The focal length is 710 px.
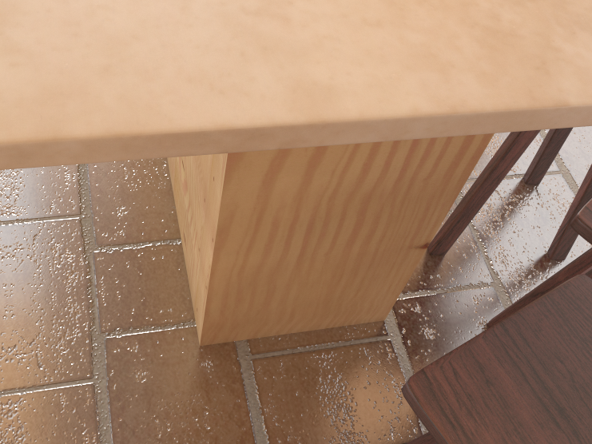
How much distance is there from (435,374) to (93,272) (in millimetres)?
1225

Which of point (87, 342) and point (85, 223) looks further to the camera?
point (85, 223)

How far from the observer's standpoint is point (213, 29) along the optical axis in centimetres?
77

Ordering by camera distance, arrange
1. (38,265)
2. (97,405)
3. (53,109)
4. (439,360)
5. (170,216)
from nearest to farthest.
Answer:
(53,109) < (439,360) < (97,405) < (38,265) < (170,216)

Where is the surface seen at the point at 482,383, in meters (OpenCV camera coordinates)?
(0.27, 0.23, 1.03)

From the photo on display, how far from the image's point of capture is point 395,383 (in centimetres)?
195

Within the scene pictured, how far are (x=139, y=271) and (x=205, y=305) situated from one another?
368mm

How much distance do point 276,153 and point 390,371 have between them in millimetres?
902

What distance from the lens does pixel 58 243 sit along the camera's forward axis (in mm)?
2012

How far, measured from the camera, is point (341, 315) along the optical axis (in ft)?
6.42

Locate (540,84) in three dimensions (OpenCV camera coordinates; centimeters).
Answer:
(27, -16, 80)

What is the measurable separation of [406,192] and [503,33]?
69 centimetres

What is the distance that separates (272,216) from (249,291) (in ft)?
1.02

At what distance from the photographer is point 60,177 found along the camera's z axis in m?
2.14

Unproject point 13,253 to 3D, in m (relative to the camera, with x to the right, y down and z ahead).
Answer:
(-0.79, 0.09, 1.97)

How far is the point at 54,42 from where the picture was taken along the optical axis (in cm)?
71

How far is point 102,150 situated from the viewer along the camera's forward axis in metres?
0.67

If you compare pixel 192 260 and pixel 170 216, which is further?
pixel 170 216

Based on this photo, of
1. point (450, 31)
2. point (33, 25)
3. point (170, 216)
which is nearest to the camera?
point (33, 25)

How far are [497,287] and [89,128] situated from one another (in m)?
1.75

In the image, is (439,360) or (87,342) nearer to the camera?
(439,360)

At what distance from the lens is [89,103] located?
0.67 meters

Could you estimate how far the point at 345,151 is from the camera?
4.41 ft
